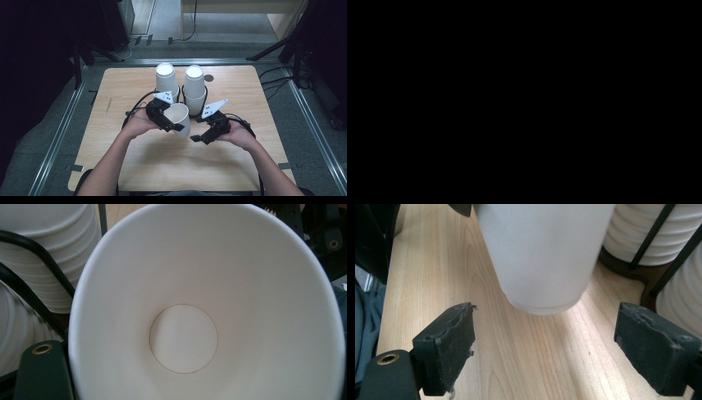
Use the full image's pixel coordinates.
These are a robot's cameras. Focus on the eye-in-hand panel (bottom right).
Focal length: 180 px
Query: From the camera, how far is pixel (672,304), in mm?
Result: 147
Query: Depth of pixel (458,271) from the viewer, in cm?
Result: 24.4
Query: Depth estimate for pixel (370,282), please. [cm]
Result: 111.4
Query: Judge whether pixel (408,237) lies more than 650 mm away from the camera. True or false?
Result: False
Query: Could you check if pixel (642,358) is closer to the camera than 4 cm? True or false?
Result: False
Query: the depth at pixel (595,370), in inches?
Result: 6.4
